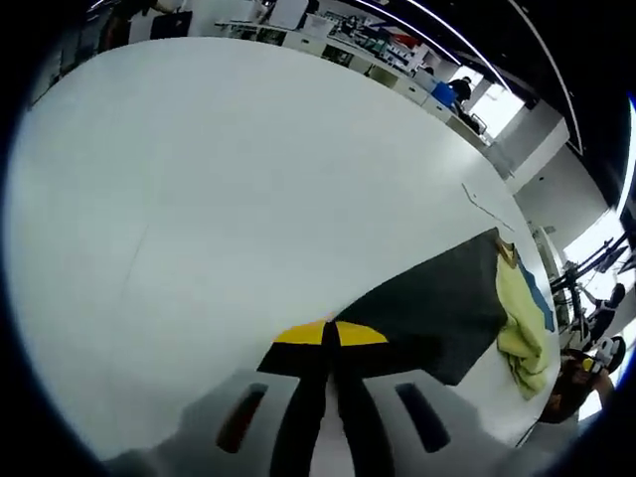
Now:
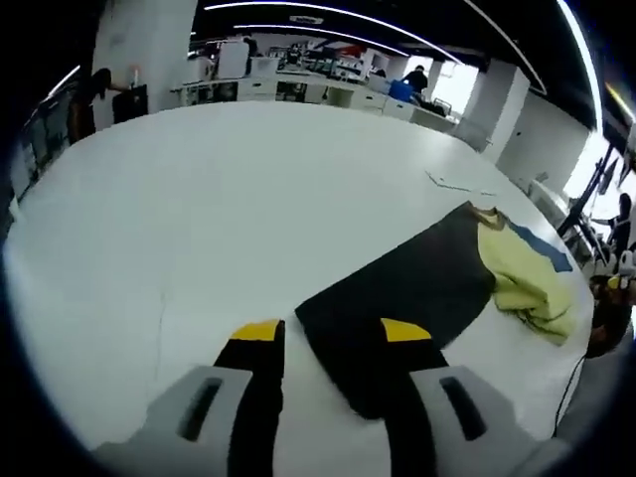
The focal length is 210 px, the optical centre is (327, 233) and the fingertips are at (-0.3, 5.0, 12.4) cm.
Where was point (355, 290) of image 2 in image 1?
[388, 300]
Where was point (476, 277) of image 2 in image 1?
[493, 312]
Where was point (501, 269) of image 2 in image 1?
[511, 309]
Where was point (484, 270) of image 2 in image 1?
[499, 306]
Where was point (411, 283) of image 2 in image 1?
[441, 303]
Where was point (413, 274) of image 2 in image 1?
[444, 293]
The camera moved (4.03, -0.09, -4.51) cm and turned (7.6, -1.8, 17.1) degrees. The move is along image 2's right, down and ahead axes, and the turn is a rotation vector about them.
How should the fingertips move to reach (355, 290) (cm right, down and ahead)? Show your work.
Same point in image 1: (388, 300)
Lens distortion: small
With the camera's turn undone = (388, 300) rotated by (-7.6, 1.8, -17.1) degrees = (421, 309)
Parallax in x = 421 - 355 = 66 px
Pixels from centre = 421 - 327 = 94 px
Depth = (focal length × move right - pixels from centre × move ahead) / parallax = (210 × 4.03 - 94 × (-4.51)) / 66 = (846.3 - (-423.94)) / 66 = 1270.24 / 66 = 19.2 cm
Right of the camera ≈ 2.6 cm
Down from the camera ≈ 5.4 cm
Offset = (right, down, depth) - fingertips = (2.6, 5.4, 19.2) - (-0.3, 5.0, 12.4) = (2.9, 0.4, 6.8) cm
Between the fingers? no
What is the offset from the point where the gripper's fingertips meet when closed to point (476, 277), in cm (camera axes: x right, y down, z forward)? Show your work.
Same point in image 1: (493, 312)
Lens distortion: too large to triangulate
Depth ≈ 21.8 cm
Right of the camera ≈ 19.3 cm
Down from the camera ≈ 5.8 cm
Offset = (right, down, depth) - fingertips = (19.3, 5.8, 21.8) - (-0.3, 5.0, 12.4) = (19.6, 0.8, 9.4) cm
Between the fingers? no
